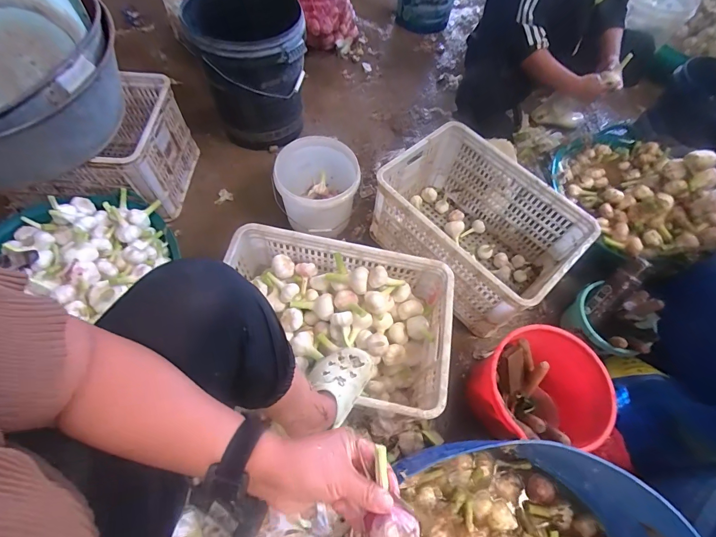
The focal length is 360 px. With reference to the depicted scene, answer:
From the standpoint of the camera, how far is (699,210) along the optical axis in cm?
104.8

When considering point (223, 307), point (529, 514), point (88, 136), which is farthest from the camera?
point (88, 136)

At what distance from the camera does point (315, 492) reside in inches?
12.46

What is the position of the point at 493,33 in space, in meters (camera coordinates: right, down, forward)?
(0.438, -0.763, 1.171)

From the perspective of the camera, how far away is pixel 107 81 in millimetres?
847

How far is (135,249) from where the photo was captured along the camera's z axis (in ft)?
3.09

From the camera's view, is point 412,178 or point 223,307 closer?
point 223,307

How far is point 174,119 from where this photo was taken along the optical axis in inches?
46.87

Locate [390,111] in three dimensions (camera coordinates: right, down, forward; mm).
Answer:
(140, -668, 1538)

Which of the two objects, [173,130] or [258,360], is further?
[173,130]

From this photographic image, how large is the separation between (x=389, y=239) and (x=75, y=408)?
978 mm

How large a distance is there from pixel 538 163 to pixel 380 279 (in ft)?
2.96

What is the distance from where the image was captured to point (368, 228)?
1.25 m

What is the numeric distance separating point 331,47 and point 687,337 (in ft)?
5.54

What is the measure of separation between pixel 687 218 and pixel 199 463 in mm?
1387

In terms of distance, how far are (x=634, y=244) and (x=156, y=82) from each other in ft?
5.08

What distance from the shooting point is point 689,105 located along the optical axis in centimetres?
126.0

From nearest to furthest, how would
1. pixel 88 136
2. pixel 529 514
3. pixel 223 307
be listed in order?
1. pixel 223 307
2. pixel 529 514
3. pixel 88 136

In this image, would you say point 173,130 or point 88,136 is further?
point 173,130

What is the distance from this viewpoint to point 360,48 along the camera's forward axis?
1.69 meters

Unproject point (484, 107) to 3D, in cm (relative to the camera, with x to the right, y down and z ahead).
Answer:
(44.7, -56.9, 127.2)

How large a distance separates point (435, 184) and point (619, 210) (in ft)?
1.93

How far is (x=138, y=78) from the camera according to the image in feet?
3.78
